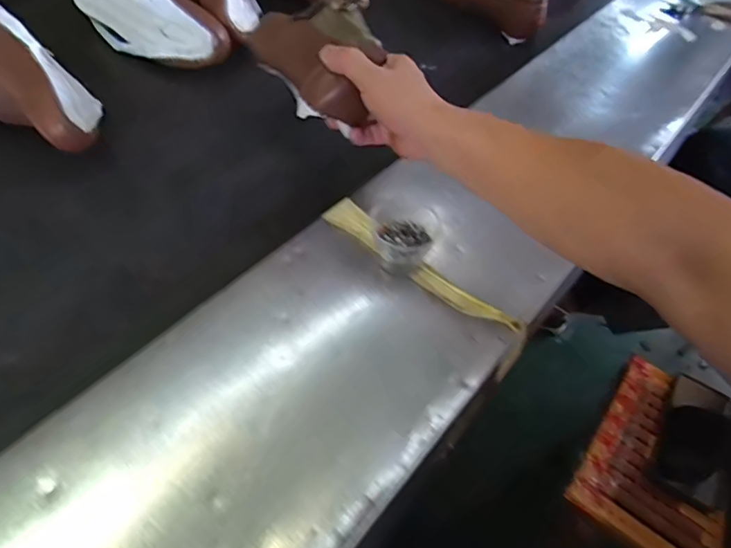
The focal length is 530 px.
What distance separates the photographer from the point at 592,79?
0.716 metres

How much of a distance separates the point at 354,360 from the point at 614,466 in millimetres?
404

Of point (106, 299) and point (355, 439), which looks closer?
point (355, 439)

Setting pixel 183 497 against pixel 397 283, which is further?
pixel 397 283

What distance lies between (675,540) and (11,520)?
635mm

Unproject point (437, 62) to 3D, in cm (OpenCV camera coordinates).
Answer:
(14.1, -41.2, 100.2)

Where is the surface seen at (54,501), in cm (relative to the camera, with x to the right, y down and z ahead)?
(-20.5, 15.1, 37.7)

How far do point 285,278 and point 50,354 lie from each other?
204 millimetres

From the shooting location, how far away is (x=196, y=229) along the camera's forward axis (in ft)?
1.936

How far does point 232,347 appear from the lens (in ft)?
1.456

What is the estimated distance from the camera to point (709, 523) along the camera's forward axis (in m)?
0.595

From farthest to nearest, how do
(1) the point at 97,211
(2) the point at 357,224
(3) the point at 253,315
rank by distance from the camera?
(1) the point at 97,211 → (2) the point at 357,224 → (3) the point at 253,315

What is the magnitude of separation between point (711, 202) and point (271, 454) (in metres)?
0.350

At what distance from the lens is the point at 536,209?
0.375 m

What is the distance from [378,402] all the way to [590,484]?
360 millimetres

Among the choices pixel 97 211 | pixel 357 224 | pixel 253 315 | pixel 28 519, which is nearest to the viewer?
pixel 28 519

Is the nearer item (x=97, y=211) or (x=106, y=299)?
(x=106, y=299)

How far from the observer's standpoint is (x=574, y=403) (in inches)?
47.72

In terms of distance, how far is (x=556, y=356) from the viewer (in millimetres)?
1251

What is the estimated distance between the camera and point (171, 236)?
58.0 centimetres

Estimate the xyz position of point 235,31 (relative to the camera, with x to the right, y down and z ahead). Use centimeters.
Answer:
(-18.0, -33.6, 73.1)

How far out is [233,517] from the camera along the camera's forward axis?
376 millimetres

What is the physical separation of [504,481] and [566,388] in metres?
0.256
